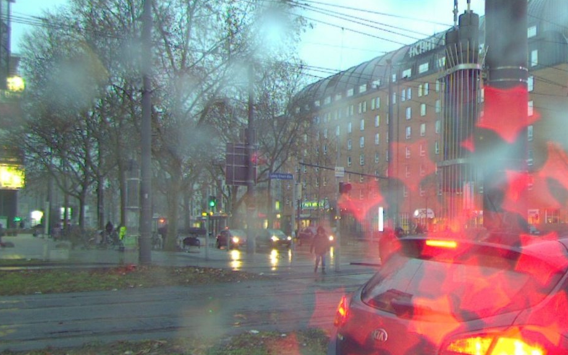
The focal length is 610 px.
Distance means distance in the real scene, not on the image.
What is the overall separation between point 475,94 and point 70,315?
7725 millimetres

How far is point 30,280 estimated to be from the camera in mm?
16279

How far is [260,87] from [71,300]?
89.4 feet

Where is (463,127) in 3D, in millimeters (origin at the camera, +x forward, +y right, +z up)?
(5919, 1788, 482)

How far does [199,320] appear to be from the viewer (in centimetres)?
1005

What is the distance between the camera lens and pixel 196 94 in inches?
1592

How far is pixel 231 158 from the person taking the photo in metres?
39.1

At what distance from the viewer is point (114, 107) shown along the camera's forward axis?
133 feet

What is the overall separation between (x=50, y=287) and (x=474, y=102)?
1186 centimetres

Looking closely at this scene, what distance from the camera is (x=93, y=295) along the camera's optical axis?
43.7ft

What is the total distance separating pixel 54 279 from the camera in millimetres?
16461

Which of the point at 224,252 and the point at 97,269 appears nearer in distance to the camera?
the point at 97,269

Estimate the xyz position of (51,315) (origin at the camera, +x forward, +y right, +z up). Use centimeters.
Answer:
(1050, -382, -222)

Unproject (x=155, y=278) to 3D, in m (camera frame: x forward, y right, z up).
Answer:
(16.72, -3.41, -2.63)

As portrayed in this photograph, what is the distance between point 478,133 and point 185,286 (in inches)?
417

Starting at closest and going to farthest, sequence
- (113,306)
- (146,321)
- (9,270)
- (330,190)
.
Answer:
1. (146,321)
2. (113,306)
3. (9,270)
4. (330,190)

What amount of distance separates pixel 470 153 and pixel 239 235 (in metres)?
41.2

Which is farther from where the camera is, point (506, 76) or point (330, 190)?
point (330, 190)

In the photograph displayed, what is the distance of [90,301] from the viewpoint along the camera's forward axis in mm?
12316

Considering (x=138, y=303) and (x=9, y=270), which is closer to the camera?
(x=138, y=303)

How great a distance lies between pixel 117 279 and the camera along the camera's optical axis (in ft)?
54.0

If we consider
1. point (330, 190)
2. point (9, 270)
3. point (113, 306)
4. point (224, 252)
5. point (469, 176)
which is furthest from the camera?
point (224, 252)

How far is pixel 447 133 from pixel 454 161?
316 mm
